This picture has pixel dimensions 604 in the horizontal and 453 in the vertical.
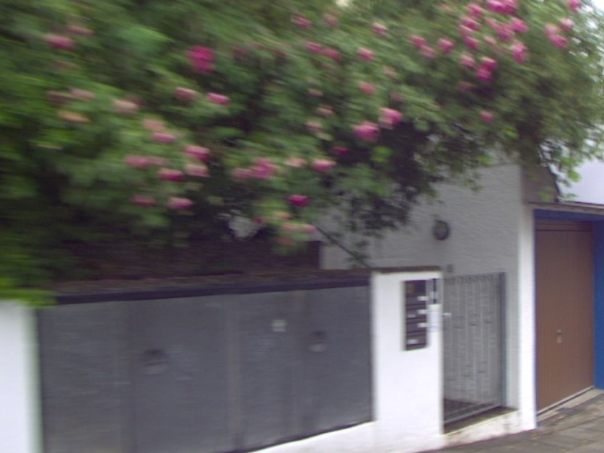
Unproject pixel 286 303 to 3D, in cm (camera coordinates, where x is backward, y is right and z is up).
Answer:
(-521, -10, -54)

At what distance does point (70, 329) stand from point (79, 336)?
7 cm

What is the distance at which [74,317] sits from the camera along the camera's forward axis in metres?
4.34

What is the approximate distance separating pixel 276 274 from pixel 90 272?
1.24 meters

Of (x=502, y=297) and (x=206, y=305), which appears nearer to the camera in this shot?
(x=206, y=305)

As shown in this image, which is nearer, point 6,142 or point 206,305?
point 6,142

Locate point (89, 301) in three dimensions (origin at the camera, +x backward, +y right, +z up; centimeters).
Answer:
(-440, -123, -44)

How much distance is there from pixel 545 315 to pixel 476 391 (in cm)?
138

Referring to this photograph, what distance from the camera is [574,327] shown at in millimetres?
8700

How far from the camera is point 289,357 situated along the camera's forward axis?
5.21 m

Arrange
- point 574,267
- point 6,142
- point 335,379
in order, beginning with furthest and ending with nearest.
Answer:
point 574,267 > point 335,379 > point 6,142

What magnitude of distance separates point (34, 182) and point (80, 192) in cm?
34

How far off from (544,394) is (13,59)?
21.5ft

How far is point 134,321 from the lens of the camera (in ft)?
14.9

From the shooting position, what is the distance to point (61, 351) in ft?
14.0

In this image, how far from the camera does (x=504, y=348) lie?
279 inches

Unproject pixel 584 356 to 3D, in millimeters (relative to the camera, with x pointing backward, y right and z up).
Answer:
(-8946, 3708, -1640)

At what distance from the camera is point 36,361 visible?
4.28 meters

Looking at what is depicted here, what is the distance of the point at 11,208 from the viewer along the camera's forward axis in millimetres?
4071

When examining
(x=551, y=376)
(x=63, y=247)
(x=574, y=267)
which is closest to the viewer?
(x=63, y=247)

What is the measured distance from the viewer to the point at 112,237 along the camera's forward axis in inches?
199

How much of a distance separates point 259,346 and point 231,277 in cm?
54

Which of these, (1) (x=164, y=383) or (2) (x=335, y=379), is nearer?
(1) (x=164, y=383)
